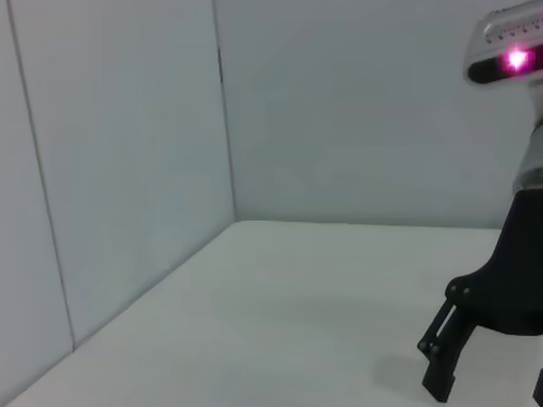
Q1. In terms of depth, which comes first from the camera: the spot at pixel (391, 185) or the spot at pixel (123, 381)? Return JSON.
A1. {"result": "spot at pixel (123, 381)"}

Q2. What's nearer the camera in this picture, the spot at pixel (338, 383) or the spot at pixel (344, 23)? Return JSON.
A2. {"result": "spot at pixel (338, 383)"}

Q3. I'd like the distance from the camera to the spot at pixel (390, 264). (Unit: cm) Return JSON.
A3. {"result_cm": 86.4}

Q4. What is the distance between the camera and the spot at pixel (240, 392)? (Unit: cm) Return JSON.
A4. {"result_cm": 62.6}

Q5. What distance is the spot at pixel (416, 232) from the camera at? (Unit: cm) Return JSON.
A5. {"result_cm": 95.0}

